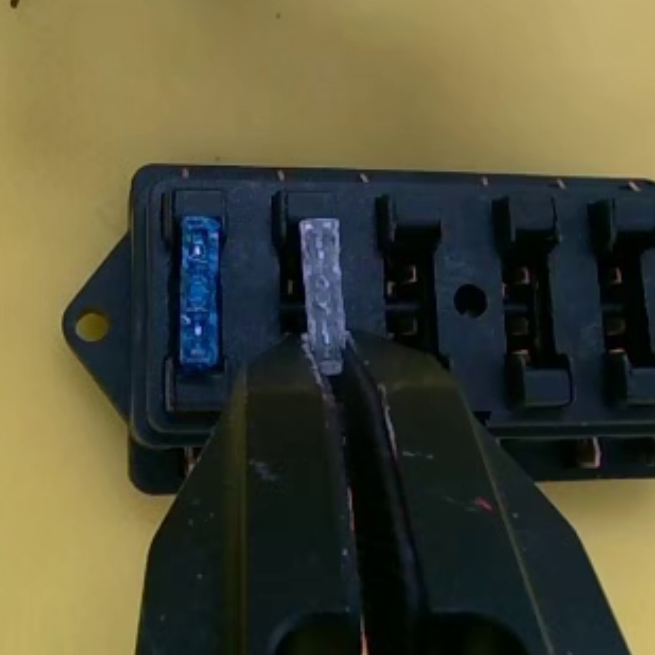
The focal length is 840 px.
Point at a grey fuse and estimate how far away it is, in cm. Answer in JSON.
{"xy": [321, 276], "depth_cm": 11.2}
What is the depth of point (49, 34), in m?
0.141
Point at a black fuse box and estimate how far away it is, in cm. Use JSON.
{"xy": [435, 325], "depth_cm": 11.6}
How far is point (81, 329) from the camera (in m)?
0.129
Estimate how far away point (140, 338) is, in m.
0.117
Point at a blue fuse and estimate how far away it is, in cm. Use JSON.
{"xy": [196, 295], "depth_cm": 11.0}
